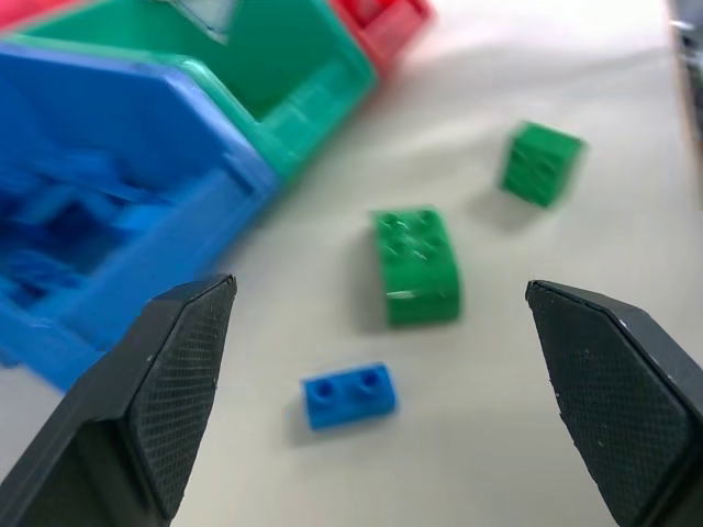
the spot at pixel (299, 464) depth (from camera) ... 5.8 in
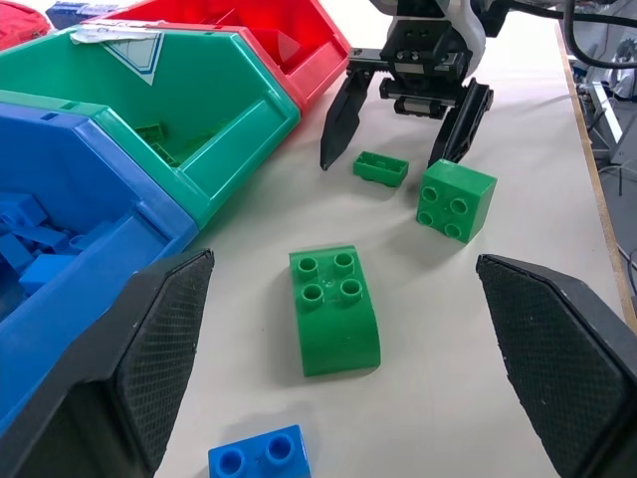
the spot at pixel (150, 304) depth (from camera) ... 2.7 in
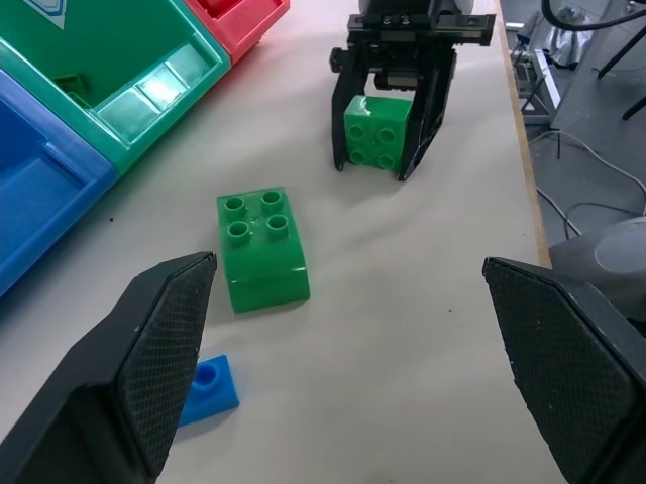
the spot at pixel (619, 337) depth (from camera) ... 2.5 in
